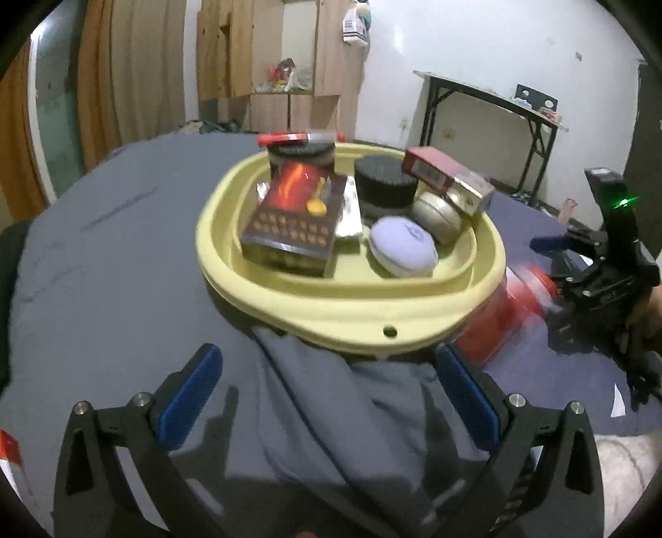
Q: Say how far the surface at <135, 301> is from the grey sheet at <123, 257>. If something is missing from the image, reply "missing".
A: Approx. 7.3 cm
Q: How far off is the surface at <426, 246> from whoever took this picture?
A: Approx. 20.9 cm
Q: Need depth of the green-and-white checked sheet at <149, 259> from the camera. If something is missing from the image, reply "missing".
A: missing
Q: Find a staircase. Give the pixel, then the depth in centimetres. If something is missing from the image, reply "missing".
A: missing
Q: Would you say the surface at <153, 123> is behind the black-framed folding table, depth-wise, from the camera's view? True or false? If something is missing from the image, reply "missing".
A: True
